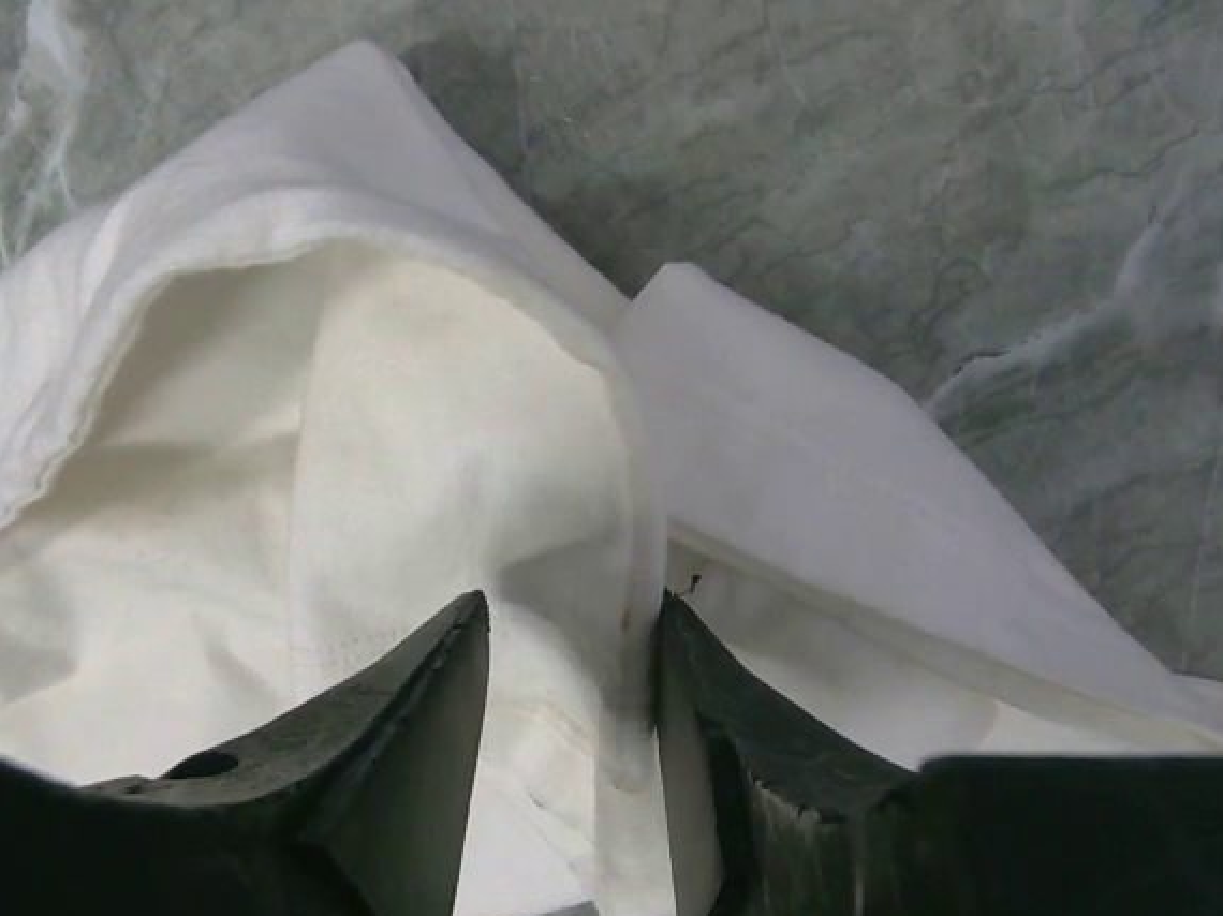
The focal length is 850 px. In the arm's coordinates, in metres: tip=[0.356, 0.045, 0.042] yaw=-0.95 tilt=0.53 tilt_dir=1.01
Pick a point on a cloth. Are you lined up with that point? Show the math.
Cloth: pixel (307, 391)
Where the gripper would land: (574, 605)
Offset right in the image ≈ -0.055 m
Offset up in the image ≈ 0.035 m
Image right, in the arm's axes = (cos(yaw), sin(yaw)) = (cos(-0.95), sin(-0.95)) = (0.582, -0.813)
Image up, in the arm's axes = (-sin(yaw), cos(yaw)) = (0.813, 0.582)
Move = offset right × image right + offset up × image up = -0.055 × (0.582, -0.813) + 0.035 × (0.813, 0.582) = (-0.004, 0.065) m
New position = tip + move = (0.356, 0.045) + (-0.004, 0.065) = (0.352, 0.110) m
Distance to move = √((-0.004)² + 0.065²) = 0.065 m
Lined up (within 0.02 m)? 0.065 ≥ 0.02, so no
